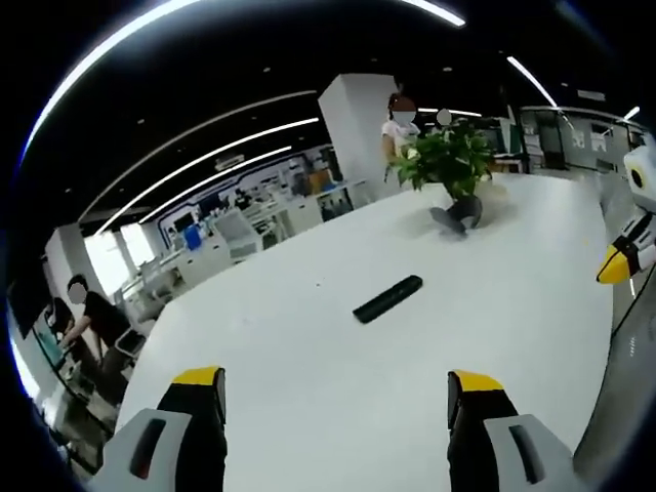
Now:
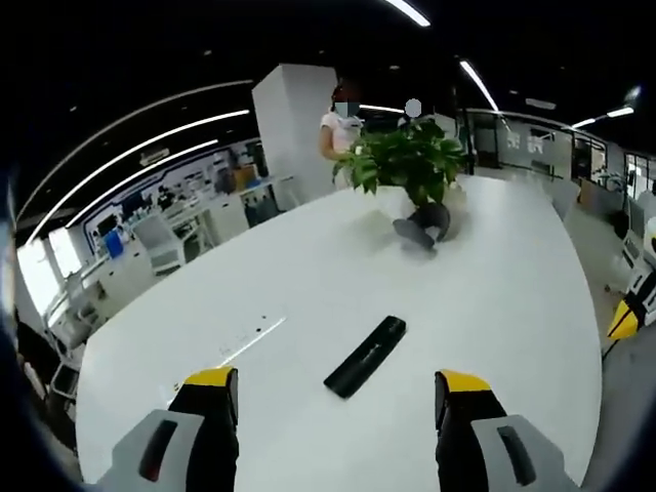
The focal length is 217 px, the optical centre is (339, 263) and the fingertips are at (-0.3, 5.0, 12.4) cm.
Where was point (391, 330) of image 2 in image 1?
[410, 284]
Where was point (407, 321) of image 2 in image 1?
[426, 281]
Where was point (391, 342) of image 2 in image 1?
[409, 292]
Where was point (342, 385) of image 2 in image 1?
[366, 316]
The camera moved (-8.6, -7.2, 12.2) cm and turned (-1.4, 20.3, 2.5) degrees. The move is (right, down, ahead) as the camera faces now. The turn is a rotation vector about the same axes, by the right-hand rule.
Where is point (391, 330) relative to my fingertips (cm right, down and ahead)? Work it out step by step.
In image 1: (410, 284)
Lens distortion: small
Corrected for the turn = (410, 284) rotated by (1.4, -20.3, -2.5) degrees = (331, 276)
Parallax in x = 331 - 391 = -60 px
Pixels from centre = 331 - 339 = -8 px
Depth = (focal length · move right - pixels from centre · move ahead) / parallax = (217 · (-8.6) - (-8) · 12.2) / (-60) = (-1866.2 - (-97.6)) / (-60) = -1768.6 / (-60) = 29.5 cm
Right of the camera ≈ 7.5 cm
Down from the camera ≈ 9.6 cm
Offset = (right, down, depth) - fingertips = (7.5, 9.6, 29.5) - (-0.3, 5.0, 12.4) = (7.8, 4.6, 17.1) cm
Between the fingers? no
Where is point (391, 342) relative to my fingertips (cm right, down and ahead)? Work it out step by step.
In image 1: (409, 292)
Lens distortion: small
Corrected for the turn = (409, 292) rotated by (1.4, -20.3, -2.5) degrees = (331, 284)
Parallax in x = 331 - 391 = -60 px
Pixels from centre = 331 - 339 = -8 px
Depth = (focal length · move right - pixels from centre · move ahead) / parallax = (217 · (-8.6) - (-8) · 12.2) / (-60) = (-1866.2 - (-97.6)) / (-60) = -1768.6 / (-60) = 29.5 cm
Right of the camera ≈ 7.6 cm
Down from the camera ≈ 11.6 cm
Offset = (right, down, depth) - fingertips = (7.6, 11.6, 29.5) - (-0.3, 5.0, 12.4) = (7.9, 6.6, 17.1) cm
Between the fingers? no
